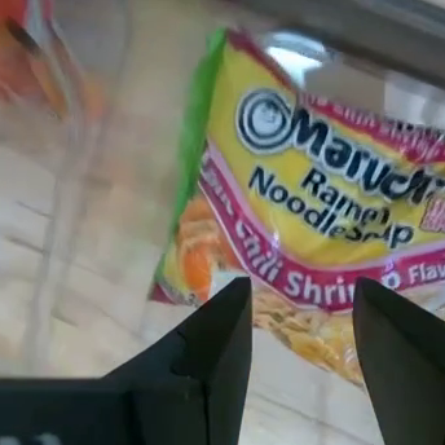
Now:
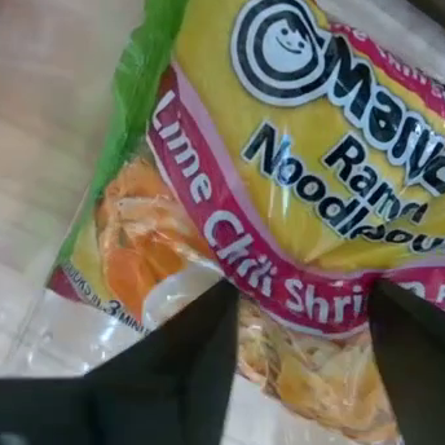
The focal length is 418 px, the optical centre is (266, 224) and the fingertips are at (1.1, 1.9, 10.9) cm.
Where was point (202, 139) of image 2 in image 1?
[224, 179]
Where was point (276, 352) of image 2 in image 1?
[284, 324]
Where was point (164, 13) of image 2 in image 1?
[200, 109]
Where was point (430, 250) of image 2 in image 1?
[397, 244]
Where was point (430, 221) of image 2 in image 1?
[395, 223]
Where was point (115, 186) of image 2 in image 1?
[184, 216]
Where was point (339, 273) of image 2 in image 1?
[328, 266]
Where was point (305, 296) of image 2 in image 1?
[304, 284]
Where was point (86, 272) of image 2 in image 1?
[171, 273]
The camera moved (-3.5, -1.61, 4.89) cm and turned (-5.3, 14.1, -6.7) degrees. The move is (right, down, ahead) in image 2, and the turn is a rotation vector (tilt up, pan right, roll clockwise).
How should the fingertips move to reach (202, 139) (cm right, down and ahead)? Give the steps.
Same point in image 1: (224, 179)
Lens distortion: small
Without the rotation = (224, 179) rotated by (5.3, -14.1, 6.7) degrees = (122, 124)
Shift in x = 122 − 202 = -80 px
Pixels from centre = 122 − 266 = -144 px
Depth = (focal length × move right − pixels from centre × move ahead) / shift = (418 × (-3.5) − (-144) × 4.89) / (-80) = (-1463 − (-704.16)) / (-80) = -758.84 / (-80) = 9.5 cm
Right of the camera = (x − centre x) × depth / focal length = (202 − 266) × 9.5 / 418 = -1.5 cm
Down from the camera = (y − centre y) × depth / focal length = (139 − 224) × 9.5 / 418 = -1.9 cm
Offset = (right, down, depth) − fingertips = (-1.5, -1.9, 9.5) − (1.1, 1.9, 10.9) = (-2.6, -3.8, -1.4) cm
Between the fingers? no
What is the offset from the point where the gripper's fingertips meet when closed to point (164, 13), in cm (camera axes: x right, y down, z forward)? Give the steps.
Same point in image 1: (200, 109)
Lens distortion: small
Without the rotation = (200, 109) rotated by (5.3, -14.1, 6.7) degrees = (102, 42)
Shift in x = 102 − 164 = -62 px
Pixels from centre = 102 − 266 = -164 px
Depth = (focal length × move right − pixels from centre × move ahead) / shift = (418 × (-3.5) − (-164) × 4.89) / (-62) = (-1463 − (-801.96)) / (-62) = -661.04 / (-62) = 10.7 cm
Right of the camera = (x − centre x) × depth / focal length = (164 − 266) × 10.7 / 418 = -2.6 cm
Down from the camera = (y − centre y) × depth / focal length = (13 − 224) × 10.7 / 418 = -5.4 cm
Offset = (right, down, depth) − fingertips = (-2.6, -5.4, 10.7) − (1.1, 1.9, 10.9) = (-3.7, -7.3, -0.2) cm
Between the fingers? no
